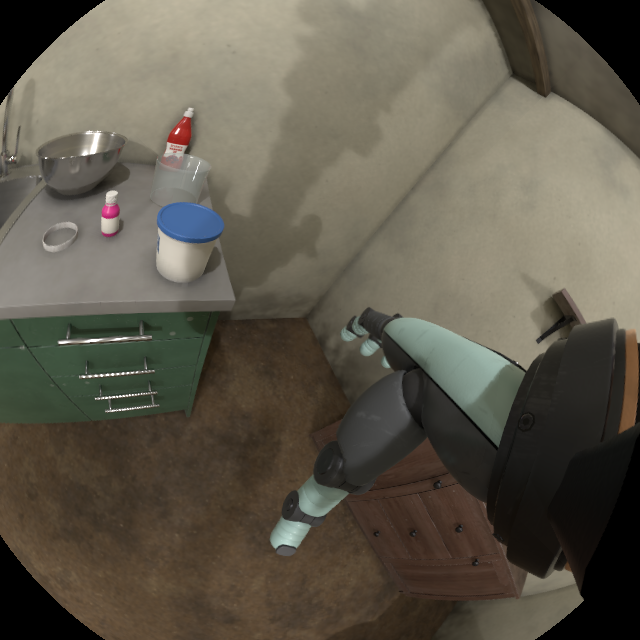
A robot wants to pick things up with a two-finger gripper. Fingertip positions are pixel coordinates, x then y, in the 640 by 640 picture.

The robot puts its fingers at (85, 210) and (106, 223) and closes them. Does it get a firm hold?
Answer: No

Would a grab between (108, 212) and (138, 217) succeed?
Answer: No

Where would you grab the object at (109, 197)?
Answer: [[99, 203], [121, 215]]

